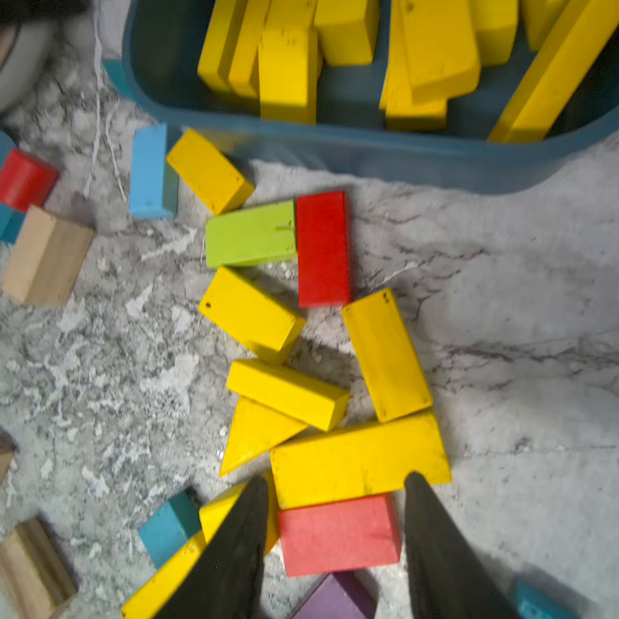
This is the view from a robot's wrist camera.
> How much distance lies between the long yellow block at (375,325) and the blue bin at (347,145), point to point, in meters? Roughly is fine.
0.08
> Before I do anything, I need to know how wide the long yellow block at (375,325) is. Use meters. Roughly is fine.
0.03
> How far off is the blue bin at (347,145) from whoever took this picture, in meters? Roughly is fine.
0.15
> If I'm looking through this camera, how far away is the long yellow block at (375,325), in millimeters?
183
